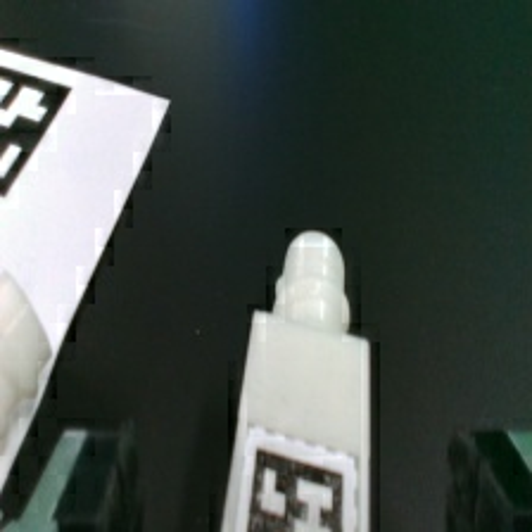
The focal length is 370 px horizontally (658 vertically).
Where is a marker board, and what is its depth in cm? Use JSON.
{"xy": [60, 167], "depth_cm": 16.3}
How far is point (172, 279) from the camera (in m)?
0.14
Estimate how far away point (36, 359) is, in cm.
10.9
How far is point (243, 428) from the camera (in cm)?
8.6
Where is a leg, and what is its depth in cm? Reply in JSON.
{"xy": [305, 381], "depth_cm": 9.0}
